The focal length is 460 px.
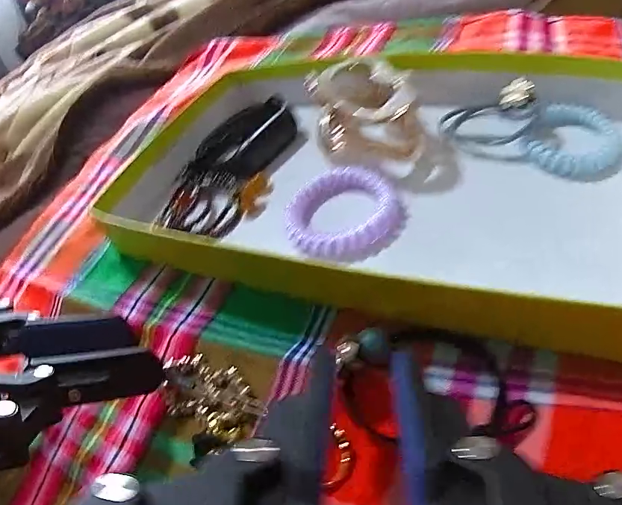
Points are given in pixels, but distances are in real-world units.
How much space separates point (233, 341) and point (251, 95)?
19.6 cm

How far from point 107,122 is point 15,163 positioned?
0.26m

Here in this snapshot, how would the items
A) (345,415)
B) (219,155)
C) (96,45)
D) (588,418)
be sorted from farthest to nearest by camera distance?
(96,45), (219,155), (345,415), (588,418)

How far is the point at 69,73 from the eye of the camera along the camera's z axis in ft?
2.62

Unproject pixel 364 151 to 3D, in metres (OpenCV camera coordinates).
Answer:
(0.025, -0.048, 0.213)

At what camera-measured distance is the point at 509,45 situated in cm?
26.3

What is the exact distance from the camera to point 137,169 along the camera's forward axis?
0.26 metres

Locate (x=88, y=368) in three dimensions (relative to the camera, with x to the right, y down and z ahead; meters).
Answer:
(-0.081, 0.042, 0.149)

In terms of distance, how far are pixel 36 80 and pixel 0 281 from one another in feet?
3.35

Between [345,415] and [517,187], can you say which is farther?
[517,187]

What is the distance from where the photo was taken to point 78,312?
0.23 m

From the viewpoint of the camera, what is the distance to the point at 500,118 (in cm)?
22.1

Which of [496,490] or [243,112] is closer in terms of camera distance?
[496,490]

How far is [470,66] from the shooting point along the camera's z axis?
222 millimetres

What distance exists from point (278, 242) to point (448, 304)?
0.10 meters

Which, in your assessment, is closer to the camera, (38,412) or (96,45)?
(38,412)

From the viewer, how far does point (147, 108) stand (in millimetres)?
404

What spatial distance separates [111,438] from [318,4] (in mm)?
535

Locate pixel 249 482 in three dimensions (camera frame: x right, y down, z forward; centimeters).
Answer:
(-1.1, 3.9, 7.1)

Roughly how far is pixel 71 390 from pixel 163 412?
0.04m

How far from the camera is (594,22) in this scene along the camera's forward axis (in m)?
0.26

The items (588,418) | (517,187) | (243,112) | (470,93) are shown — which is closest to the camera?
(588,418)

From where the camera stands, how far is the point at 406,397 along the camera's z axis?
0.310 ft
